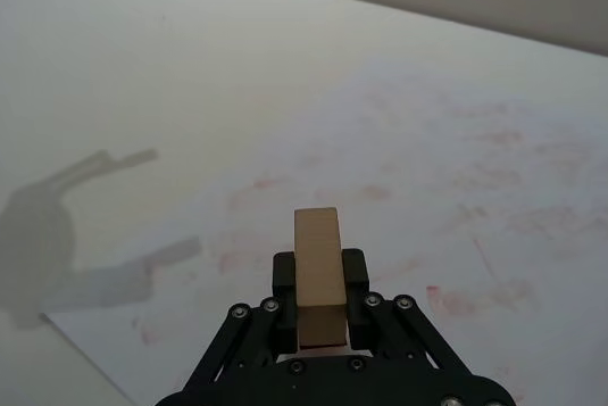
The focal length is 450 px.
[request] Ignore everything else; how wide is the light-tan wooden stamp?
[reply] Maybe 1.7 cm.
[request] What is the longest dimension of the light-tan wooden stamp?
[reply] Around 5.3 cm long.
